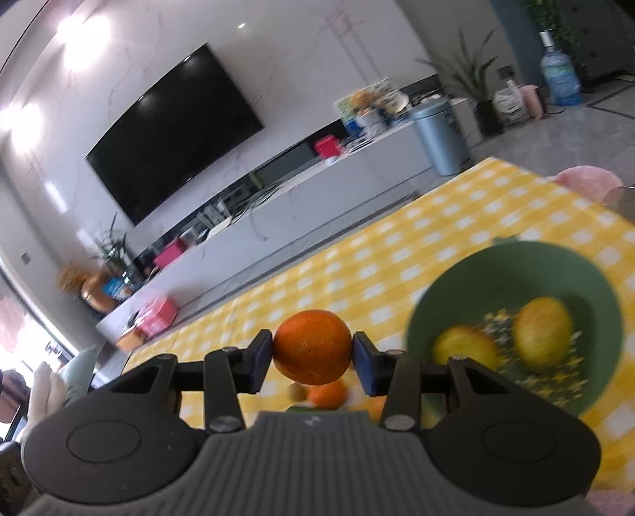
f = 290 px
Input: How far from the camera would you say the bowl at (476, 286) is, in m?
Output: About 0.266m from the camera.
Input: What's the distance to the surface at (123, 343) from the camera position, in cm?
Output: Depth: 219.3cm.
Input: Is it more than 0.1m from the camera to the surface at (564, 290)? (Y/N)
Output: Y.
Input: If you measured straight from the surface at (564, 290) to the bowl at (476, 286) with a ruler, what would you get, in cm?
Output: approx 9.6cm
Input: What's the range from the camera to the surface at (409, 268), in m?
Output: Maybe 0.428m.
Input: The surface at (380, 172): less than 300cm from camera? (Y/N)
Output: Y.
